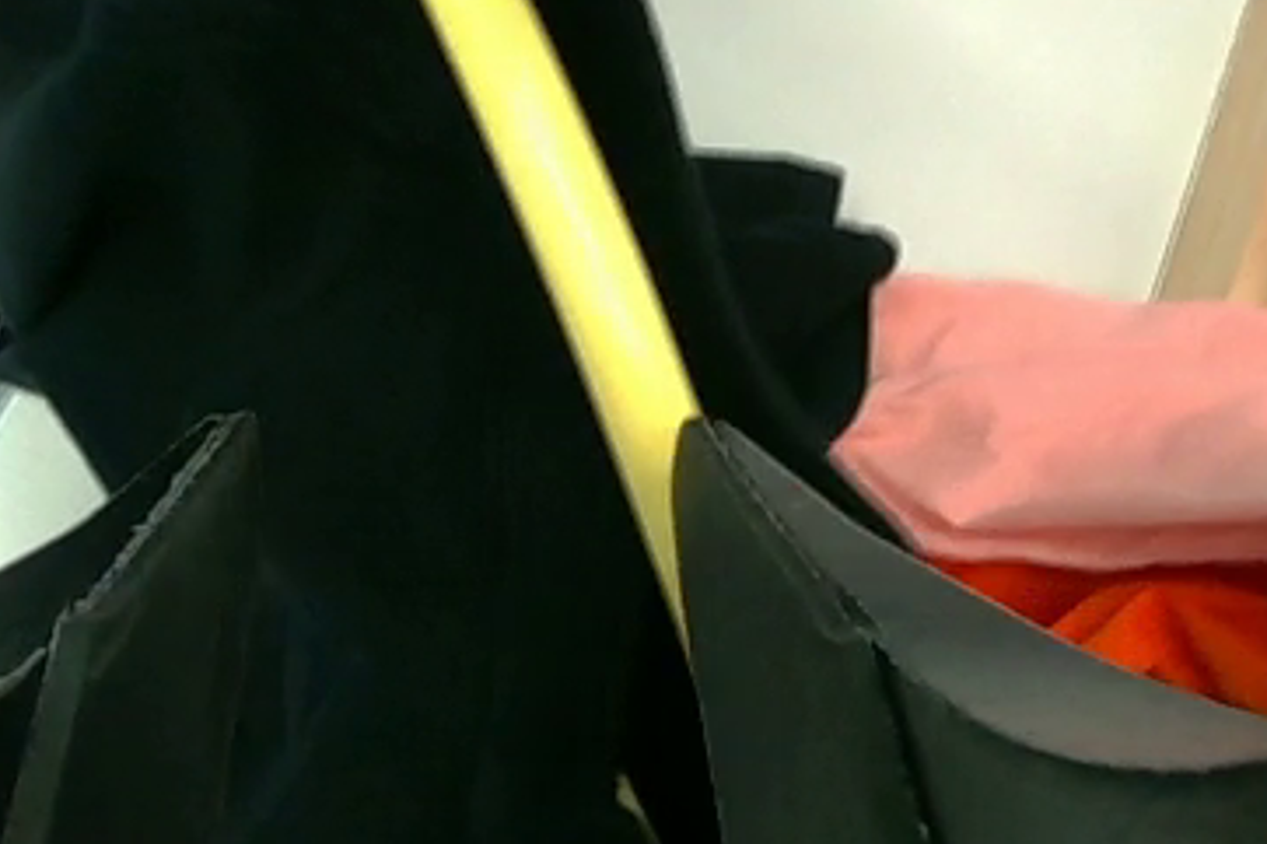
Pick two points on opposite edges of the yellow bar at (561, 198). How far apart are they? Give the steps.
Real size ~ 1.2 cm
Opposite edges: (516, 217), (610, 179)
Size in the image = sqrt((610 - 516)**2 + (217 - 179)**2) = 101 px
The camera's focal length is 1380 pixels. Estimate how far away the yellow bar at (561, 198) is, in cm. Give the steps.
Depth = focal length * real size / size in the image = 1380 * 1.2 / 101 = 16.4 cm
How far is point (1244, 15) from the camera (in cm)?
71.9
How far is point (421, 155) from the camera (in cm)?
17.7
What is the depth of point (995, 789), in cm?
5.8
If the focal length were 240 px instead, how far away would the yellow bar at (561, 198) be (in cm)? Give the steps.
Depth = focal length * real size / size in the image = 240 * 1.2 / 101 = 2.9 cm
